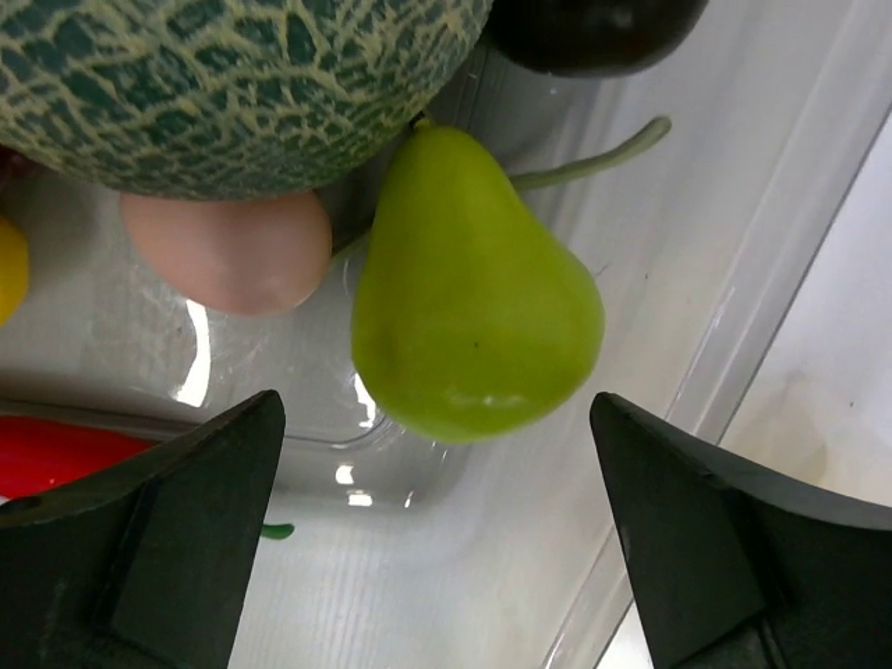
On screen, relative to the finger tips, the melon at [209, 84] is higher.
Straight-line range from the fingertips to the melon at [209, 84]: 3.9 in.
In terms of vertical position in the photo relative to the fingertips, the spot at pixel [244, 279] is further up.
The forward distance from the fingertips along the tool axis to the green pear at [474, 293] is 0.7 in.
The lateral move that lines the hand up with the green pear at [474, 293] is 0.3 in to the right.
